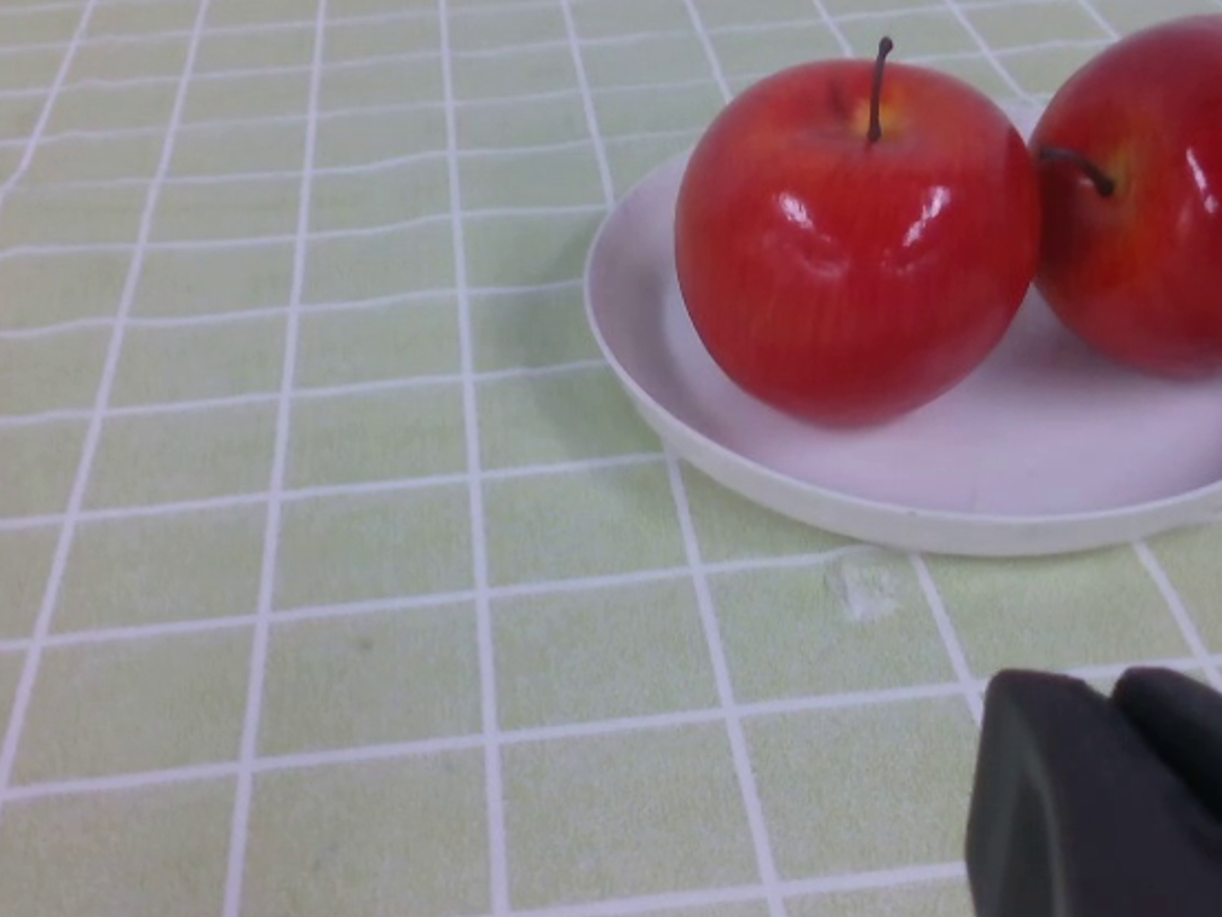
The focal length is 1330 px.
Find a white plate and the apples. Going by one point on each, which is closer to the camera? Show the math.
White plate: pixel (984, 481), depth ≈ 30.6 cm
Apples: pixel (860, 235), depth ≈ 27.6 cm
Comparison: 27.6 < 30.6
Closer: apples
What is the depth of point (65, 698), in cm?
27.7
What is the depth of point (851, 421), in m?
0.313
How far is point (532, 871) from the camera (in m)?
0.240
